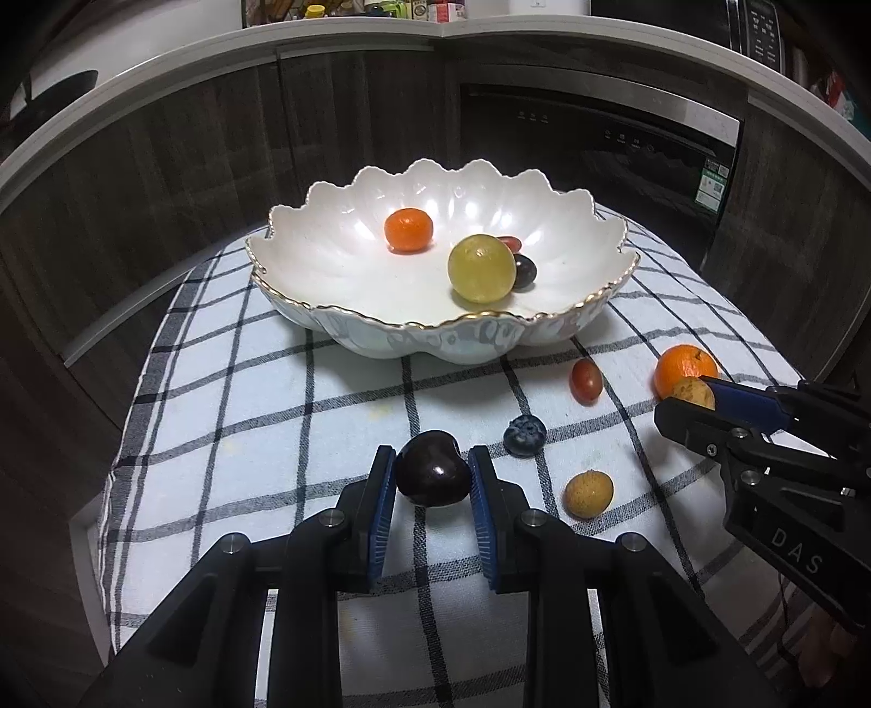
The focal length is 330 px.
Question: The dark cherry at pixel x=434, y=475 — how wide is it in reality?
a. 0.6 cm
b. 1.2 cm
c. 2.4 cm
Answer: c

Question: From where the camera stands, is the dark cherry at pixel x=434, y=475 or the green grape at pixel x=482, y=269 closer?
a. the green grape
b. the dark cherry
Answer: b

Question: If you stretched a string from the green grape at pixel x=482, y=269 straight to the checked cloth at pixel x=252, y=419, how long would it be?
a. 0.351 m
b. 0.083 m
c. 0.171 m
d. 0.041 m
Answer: c

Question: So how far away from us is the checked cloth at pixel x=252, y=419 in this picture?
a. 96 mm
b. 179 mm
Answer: b

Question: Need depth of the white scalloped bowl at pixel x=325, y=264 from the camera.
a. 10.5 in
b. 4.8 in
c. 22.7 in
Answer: a

